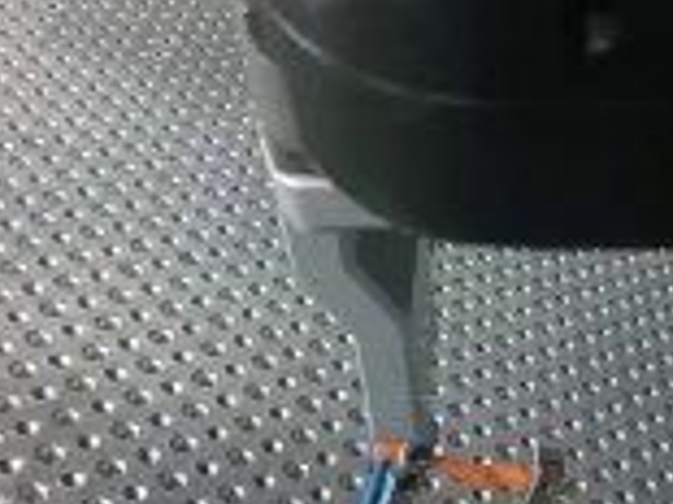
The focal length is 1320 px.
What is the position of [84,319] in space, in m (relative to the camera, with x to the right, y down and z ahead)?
(-0.094, 0.026, 0.527)

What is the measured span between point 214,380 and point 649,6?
1.458 feet

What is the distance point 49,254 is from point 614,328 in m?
0.254

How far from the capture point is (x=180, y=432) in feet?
1.585

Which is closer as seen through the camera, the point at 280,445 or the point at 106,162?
the point at 280,445

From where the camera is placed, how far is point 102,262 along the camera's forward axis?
56.1cm

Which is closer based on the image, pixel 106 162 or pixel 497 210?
pixel 497 210

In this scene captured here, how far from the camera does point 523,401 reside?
550 millimetres

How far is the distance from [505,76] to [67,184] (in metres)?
0.539

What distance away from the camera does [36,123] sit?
64.6 cm

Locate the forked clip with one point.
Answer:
[466,475]

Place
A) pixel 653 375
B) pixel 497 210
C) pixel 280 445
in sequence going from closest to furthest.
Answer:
1. pixel 497 210
2. pixel 280 445
3. pixel 653 375

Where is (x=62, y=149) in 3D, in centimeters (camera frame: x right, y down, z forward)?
(-12.1, -4.5, 63.1)

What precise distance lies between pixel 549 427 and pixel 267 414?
0.391 feet

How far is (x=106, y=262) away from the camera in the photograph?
562mm

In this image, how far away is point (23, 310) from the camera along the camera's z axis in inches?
20.56

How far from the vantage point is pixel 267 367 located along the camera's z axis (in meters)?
0.532

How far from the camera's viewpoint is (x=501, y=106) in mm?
85
